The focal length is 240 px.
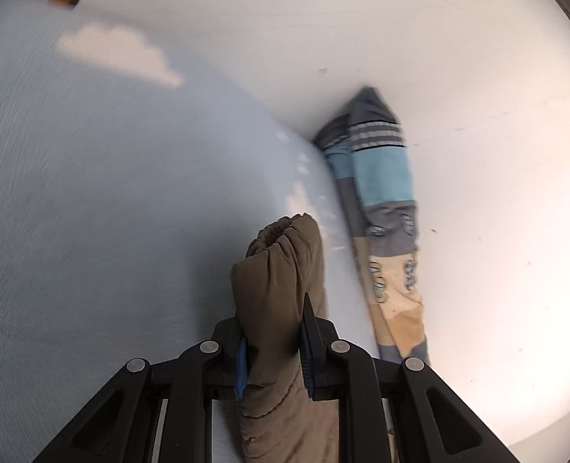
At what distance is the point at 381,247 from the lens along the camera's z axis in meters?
0.497

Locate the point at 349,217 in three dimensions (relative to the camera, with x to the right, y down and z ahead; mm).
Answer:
(152, -34, 558)

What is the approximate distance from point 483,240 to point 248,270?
110.0cm

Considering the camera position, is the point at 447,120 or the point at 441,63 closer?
the point at 441,63

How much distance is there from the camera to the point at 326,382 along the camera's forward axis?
0.062 meters

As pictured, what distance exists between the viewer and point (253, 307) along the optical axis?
0.097m

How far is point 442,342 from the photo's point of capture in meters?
0.858

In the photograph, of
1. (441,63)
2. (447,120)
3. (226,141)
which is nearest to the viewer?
(226,141)

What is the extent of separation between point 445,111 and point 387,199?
1.503ft

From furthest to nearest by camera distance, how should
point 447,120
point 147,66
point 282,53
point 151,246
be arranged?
point 447,120 > point 282,53 > point 147,66 > point 151,246

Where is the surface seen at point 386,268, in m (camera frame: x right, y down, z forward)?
(0.226, 0.080, 0.503)

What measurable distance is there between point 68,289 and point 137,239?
0.050 meters

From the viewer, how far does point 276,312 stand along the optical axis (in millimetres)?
96

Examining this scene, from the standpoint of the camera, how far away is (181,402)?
0.154 ft

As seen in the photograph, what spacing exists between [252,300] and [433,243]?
3.335 ft

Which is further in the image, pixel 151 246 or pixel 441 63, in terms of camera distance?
pixel 441 63

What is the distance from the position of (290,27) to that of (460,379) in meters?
1.419

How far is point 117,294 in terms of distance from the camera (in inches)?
3.78

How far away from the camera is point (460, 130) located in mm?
791

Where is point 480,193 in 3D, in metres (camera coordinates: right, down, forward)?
(0.833, -0.167, 0.783)

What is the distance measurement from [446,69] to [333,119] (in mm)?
318

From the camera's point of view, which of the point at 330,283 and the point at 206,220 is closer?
the point at 206,220

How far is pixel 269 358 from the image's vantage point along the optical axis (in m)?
0.093
